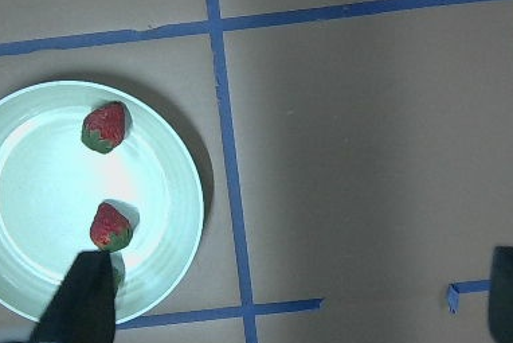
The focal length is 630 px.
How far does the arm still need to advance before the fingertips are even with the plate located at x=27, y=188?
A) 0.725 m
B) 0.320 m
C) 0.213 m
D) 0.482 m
B) 0.320 m
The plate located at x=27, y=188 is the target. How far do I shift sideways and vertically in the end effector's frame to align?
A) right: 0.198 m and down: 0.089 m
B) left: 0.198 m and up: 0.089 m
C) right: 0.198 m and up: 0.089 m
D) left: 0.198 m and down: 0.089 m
D) left: 0.198 m and down: 0.089 m
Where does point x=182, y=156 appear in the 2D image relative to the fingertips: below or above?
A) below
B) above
B) above
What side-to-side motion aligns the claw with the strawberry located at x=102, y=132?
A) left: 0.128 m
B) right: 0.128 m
A) left: 0.128 m
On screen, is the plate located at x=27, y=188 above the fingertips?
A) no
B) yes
B) yes
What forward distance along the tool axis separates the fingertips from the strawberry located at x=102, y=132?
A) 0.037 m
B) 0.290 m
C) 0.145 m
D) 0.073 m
B) 0.290 m
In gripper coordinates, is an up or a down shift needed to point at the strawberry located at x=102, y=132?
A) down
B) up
A) down
